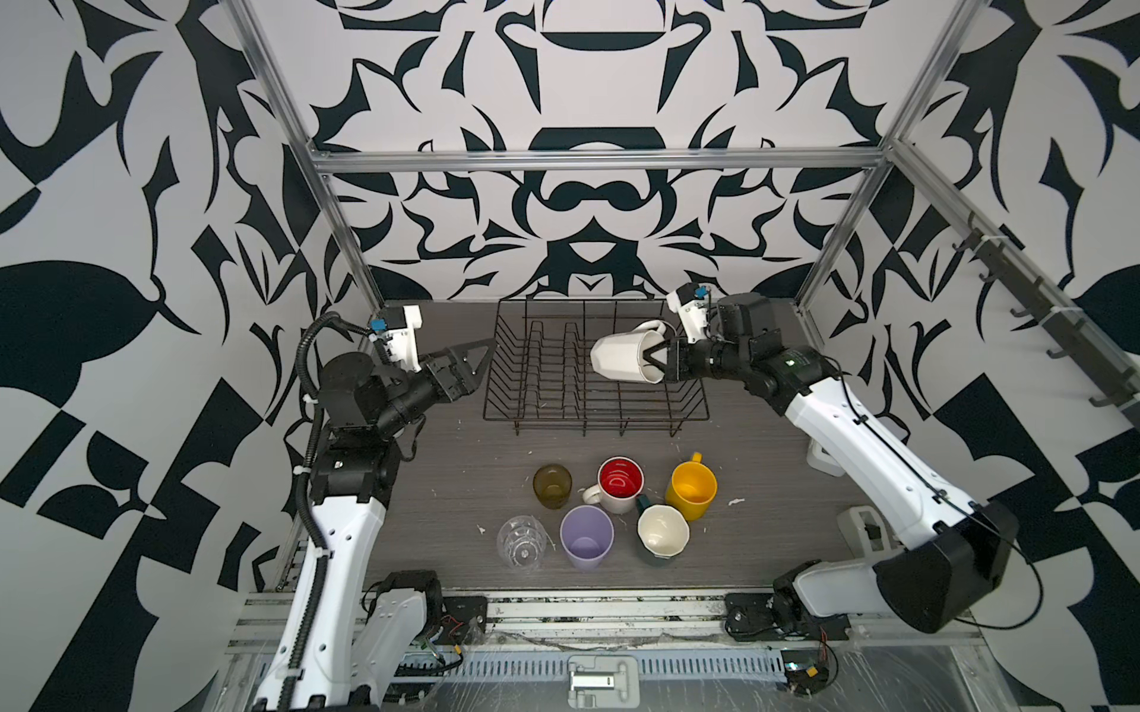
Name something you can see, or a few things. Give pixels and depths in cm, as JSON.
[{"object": "lilac plastic cup", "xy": [587, 531], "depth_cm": 73.3}, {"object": "white mug red inside", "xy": [621, 479], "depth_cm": 89.7}, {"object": "olive green glass cup", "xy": [552, 485], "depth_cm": 89.2}, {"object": "cream mug dark green outside", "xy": [663, 532], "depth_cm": 84.2}, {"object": "yellow mug", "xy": [692, 485], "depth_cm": 88.2}, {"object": "clear glass cup", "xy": [521, 540], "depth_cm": 83.6}]
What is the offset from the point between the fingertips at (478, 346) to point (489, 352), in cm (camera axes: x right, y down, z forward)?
2.6, 0.8, -4.9
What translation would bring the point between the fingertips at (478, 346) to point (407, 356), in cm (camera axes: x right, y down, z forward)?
-7.8, 1.4, -7.8
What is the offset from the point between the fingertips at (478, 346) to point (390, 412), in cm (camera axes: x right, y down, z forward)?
-8.6, 8.4, -11.3
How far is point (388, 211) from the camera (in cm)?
106.4
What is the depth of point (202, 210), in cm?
69.6
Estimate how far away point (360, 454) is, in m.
0.511
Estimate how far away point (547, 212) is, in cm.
107.2
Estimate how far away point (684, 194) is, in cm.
103.6
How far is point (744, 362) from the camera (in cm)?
57.9
